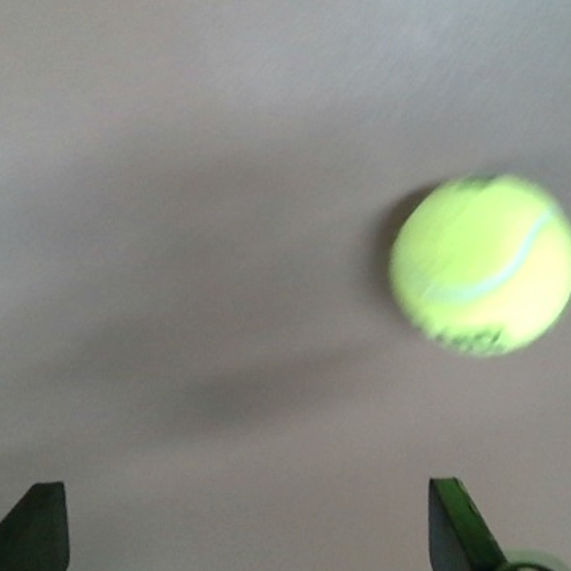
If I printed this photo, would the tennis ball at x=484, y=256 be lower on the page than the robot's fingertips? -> no
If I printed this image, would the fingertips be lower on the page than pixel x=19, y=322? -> yes
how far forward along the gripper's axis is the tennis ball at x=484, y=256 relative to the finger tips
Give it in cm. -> 6.2 centimeters
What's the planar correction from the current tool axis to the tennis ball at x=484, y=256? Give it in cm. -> right: 8.1 centimeters, then up: 5.7 centimeters
